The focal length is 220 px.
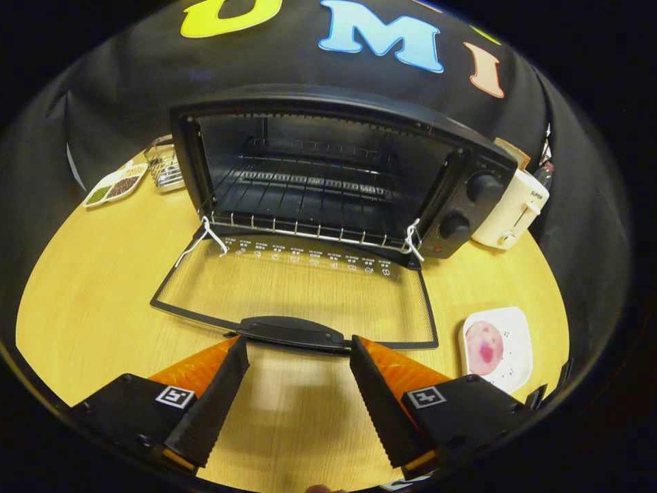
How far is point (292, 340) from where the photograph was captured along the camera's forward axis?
146 mm

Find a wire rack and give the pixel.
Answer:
(305, 198)

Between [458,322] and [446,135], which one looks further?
[458,322]

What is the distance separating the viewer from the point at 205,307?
7.54 inches

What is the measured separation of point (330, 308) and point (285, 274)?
6.6 cm

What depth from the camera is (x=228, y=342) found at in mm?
121

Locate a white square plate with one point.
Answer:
(516, 356)

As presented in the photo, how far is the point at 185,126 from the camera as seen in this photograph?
14.4cm

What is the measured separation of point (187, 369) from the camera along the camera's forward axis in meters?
0.079

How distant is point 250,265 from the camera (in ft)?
0.787

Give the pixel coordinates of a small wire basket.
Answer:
(165, 164)

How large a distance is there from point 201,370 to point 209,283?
0.488 ft

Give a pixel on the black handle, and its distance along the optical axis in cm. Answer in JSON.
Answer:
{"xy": [293, 332], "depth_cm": 15.3}

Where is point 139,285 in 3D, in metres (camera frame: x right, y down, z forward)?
(-0.224, 0.053, 0.186)

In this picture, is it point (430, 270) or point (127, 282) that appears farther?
point (430, 270)

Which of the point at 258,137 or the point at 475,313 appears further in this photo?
the point at 258,137

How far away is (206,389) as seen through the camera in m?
0.065

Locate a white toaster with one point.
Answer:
[510, 212]

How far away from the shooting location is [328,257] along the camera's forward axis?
0.875 ft

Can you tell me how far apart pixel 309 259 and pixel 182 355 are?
18.9 cm

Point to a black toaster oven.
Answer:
[339, 171]

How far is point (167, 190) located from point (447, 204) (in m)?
0.420

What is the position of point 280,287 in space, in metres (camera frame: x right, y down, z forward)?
(-0.051, 0.050, 0.228)
